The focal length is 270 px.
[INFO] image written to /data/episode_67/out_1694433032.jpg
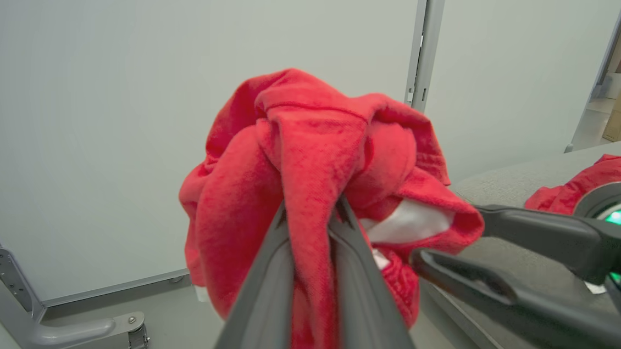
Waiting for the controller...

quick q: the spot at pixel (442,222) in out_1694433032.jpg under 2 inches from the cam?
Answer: no
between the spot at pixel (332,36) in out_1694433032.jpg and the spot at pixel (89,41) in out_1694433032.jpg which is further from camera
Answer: the spot at pixel (332,36) in out_1694433032.jpg
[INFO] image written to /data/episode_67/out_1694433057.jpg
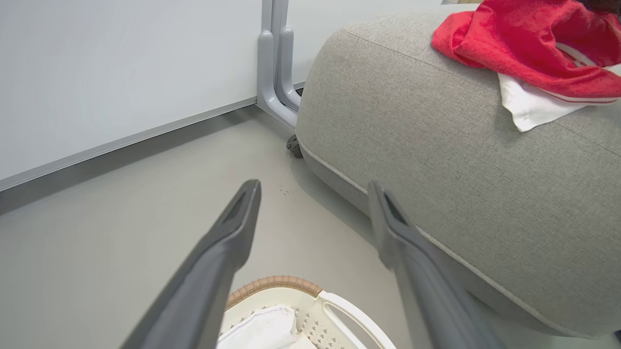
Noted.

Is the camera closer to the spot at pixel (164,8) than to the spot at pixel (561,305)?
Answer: no
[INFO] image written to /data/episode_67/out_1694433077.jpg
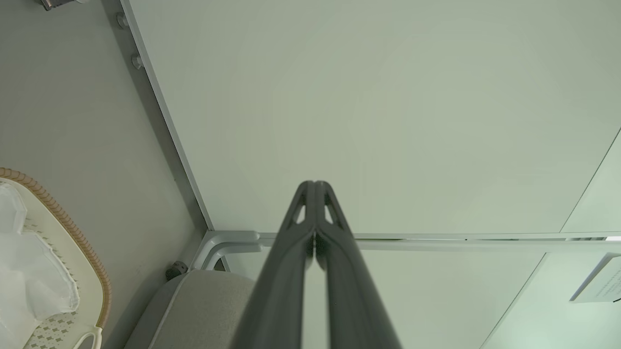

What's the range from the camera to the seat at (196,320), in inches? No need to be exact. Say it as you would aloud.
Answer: twenty-three inches
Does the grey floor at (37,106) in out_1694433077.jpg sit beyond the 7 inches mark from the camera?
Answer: yes
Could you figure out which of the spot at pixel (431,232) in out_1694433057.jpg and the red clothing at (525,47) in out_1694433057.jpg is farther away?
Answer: the spot at pixel (431,232) in out_1694433057.jpg
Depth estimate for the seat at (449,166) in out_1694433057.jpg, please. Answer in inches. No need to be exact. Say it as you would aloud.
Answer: thirteen inches
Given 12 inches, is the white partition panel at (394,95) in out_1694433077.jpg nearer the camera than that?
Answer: no
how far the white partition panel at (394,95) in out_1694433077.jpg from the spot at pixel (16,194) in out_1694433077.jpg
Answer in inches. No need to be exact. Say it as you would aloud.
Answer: twenty-six inches
